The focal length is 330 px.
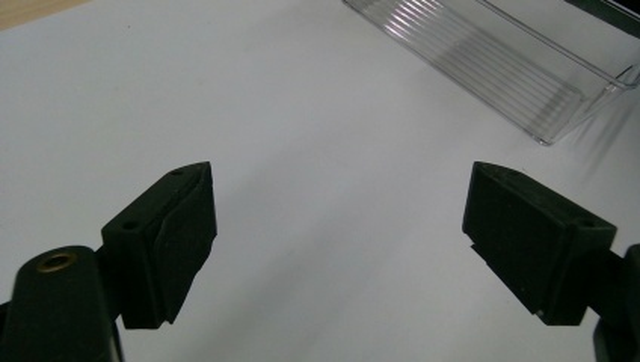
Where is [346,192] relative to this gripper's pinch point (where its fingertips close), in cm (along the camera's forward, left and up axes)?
(12.7, -0.9, -0.6)

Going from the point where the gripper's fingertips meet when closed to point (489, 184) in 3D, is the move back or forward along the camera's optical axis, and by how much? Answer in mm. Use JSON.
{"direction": "back", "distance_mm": 25}

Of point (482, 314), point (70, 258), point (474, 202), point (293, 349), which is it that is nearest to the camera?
point (70, 258)

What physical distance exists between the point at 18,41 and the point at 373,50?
0.996 feet

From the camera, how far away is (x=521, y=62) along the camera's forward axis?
33.2 cm

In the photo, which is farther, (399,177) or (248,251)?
(399,177)

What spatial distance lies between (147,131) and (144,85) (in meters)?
0.048

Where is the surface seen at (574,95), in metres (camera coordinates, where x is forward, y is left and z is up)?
(0.317, -0.248, 0.084)

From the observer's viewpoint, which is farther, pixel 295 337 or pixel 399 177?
pixel 399 177

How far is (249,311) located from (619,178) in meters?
0.319

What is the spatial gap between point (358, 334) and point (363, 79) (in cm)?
21.1

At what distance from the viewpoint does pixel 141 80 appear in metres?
0.265

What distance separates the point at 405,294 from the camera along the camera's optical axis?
8.21 inches

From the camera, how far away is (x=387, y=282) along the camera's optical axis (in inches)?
8.30

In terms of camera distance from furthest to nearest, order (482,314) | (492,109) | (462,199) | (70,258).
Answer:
(492,109) > (462,199) > (482,314) > (70,258)

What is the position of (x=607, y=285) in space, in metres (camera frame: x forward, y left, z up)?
(0.065, -0.058, -0.021)

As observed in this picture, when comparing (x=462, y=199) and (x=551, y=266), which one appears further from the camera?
(x=462, y=199)

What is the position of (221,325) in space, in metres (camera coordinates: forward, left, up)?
(0.187, 0.057, -0.083)

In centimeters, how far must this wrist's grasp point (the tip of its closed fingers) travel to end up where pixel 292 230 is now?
11.6

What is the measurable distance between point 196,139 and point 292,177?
77 millimetres

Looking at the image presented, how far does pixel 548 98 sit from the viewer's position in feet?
1.020

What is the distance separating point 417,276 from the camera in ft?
0.706

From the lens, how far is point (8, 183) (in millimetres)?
211

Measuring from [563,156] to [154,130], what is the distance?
13.28 inches

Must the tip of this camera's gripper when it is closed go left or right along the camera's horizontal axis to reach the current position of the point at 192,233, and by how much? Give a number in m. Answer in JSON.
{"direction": "left", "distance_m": 0.042}

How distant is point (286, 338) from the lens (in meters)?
0.188

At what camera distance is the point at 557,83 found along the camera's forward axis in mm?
322
